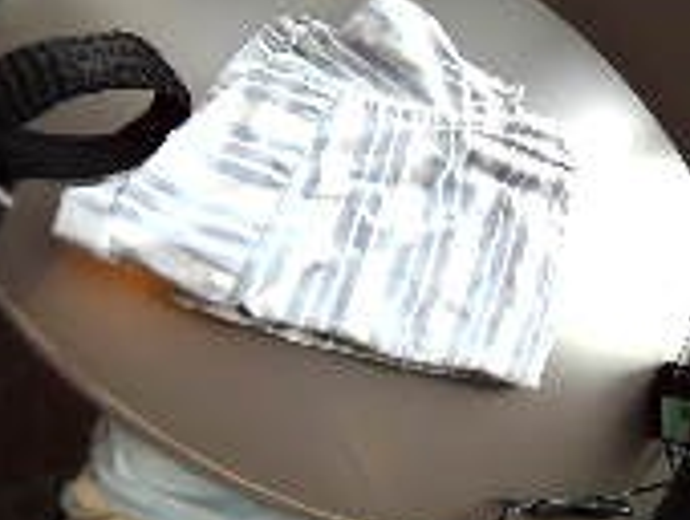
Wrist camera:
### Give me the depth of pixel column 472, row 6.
It's roughly 33.3 cm from the lens.

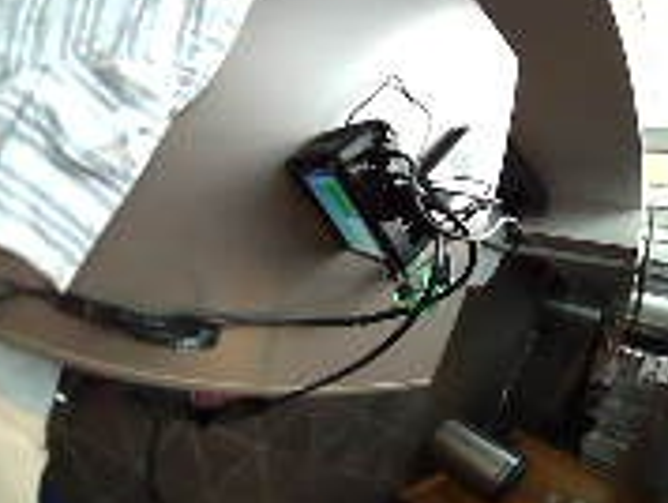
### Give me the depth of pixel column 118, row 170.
It's roughly 23.6 cm from the lens.

